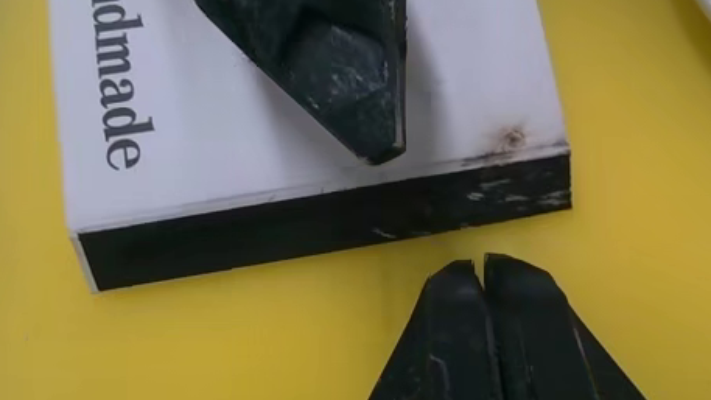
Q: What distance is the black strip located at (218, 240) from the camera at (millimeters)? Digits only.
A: 104
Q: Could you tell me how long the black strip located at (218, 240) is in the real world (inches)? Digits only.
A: 3.3
